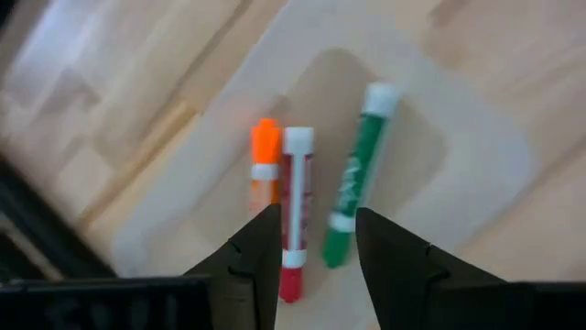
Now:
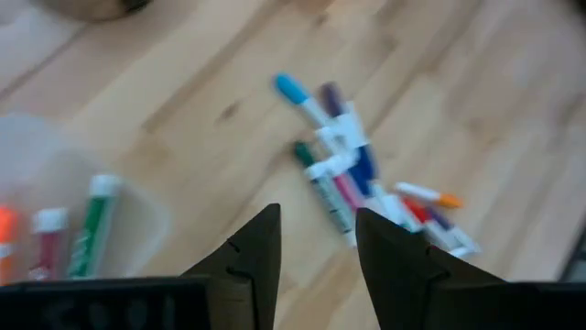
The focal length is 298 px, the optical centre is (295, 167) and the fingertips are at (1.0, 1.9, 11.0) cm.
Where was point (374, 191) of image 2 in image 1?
out of view
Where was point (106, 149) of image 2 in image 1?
[385, 46]
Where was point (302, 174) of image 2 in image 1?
out of view
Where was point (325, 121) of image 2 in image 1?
out of view
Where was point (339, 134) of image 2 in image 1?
out of view
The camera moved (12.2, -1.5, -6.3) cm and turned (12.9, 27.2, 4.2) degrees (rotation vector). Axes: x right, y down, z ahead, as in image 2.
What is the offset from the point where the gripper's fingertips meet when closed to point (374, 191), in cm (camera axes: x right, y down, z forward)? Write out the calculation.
Same point in image 1: out of view, so can't triangulate
Estimated depth ≈ 30.9 cm
Right of the camera = (x - centre x) × depth / focal length = (374 - 295) × 30.9 / 298 = 8.2 cm
Down from the camera = (y - centre y) × depth / focal length = (191 - 167) × 30.9 / 298 = 2.5 cm
Offset = (right, down, depth) - fingertips = (8.2, 2.5, 30.9) - (1.0, 1.9, 11.0) = (7.2, 0.6, 19.9) cm
Is that point where the fingertips would close? no
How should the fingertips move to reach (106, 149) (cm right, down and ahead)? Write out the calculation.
Same point in image 1: (385, 46)
Lens distortion: small
With the camera's turn undone = (385, 46) rotated by (-12.9, -27.2, -4.2) degrees = (233, 121)
Disparity in x = 233 - 106 = 127 px
Pixels from centre = 233 - 295 = -62 px
Depth = (focal length × move right - pixels from centre × move ahead) / disparity = (298 × 12.2 - (-62) × (-6.3)) / 127 = (3635.6 - 390.6) / 127 = 3245 / 127 = 25.6 cm
Right of the camera ≈ -16.5 cm
Down from the camera ≈ -1.6 cm
Offset = (right, down, depth) - fingertips = (-16.5, -1.6, 25.6) - (1.0, 1.9, 11.0) = (-17.5, -3.5, 14.6) cm
Is that point where the fingertips would close? no
